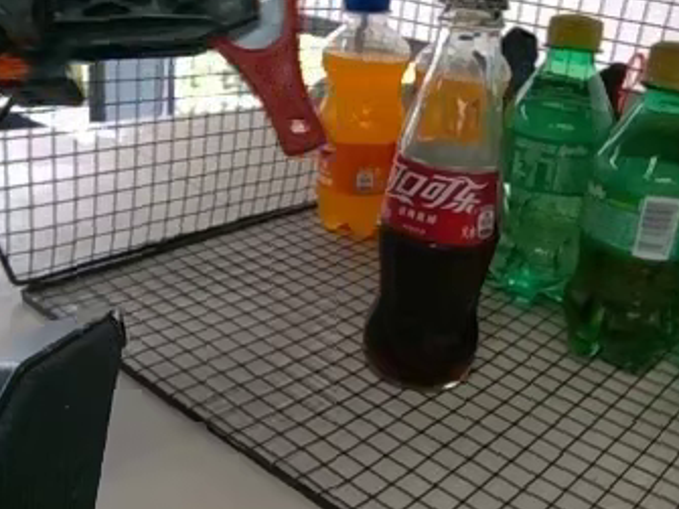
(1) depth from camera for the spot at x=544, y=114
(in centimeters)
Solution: 42.8 cm.
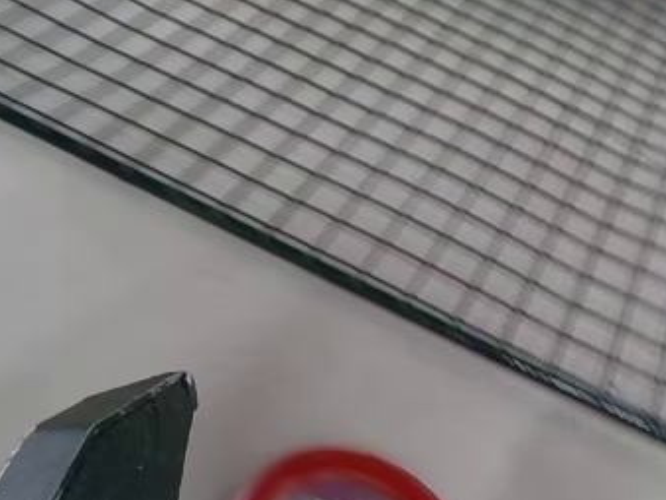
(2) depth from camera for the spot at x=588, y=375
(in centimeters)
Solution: 18.4 cm.
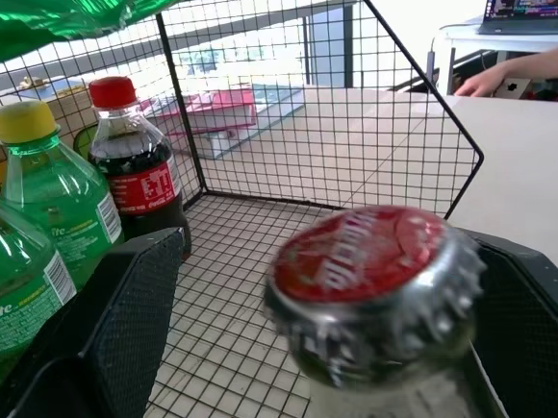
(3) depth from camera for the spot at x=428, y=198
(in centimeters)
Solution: 38.7 cm.
